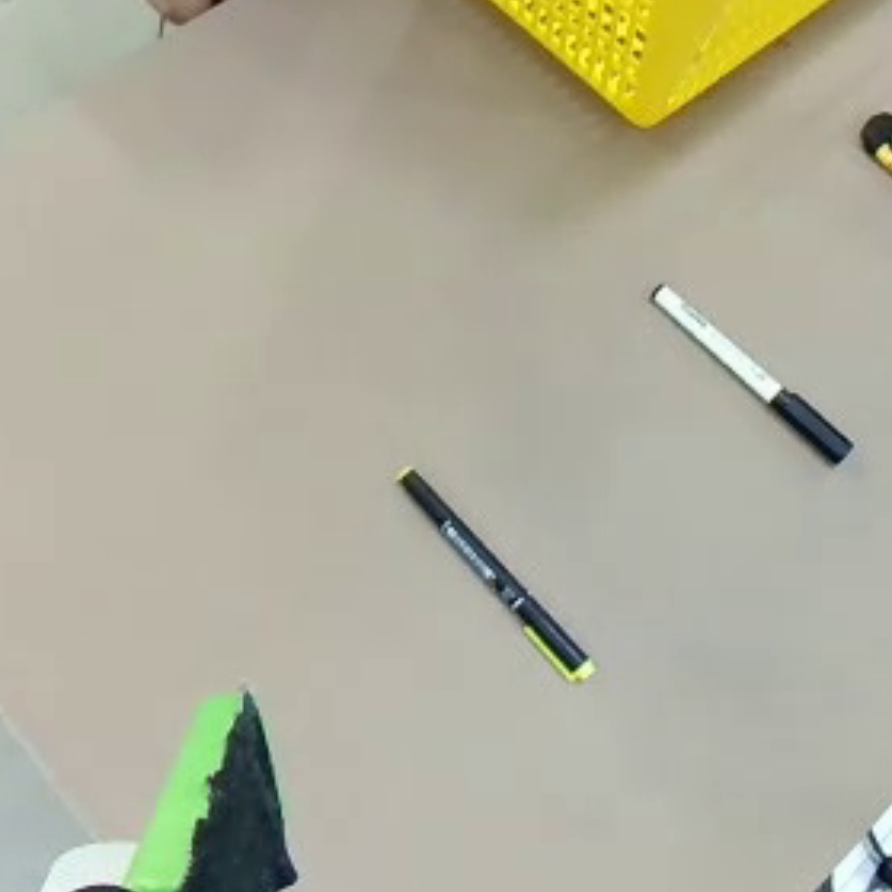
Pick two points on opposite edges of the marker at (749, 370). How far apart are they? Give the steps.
Physical span ≈ 13.6 cm
Edges: (660, 289), (845, 457)
Span in the image = √((845 - 660)² + (457 - 289)²) = 250 px
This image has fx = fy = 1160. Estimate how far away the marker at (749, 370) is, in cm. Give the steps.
Distance from the camera = focal length · physical span / span in the image = 1160 · 13.6 / 250 = 63.1 cm
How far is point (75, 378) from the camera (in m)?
0.570
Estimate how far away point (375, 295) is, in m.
0.612
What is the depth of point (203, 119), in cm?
64.9
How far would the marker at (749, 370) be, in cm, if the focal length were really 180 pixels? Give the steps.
Distance from the camera = focal length · physical span / span in the image = 180 · 13.6 / 250 = 9.8 cm
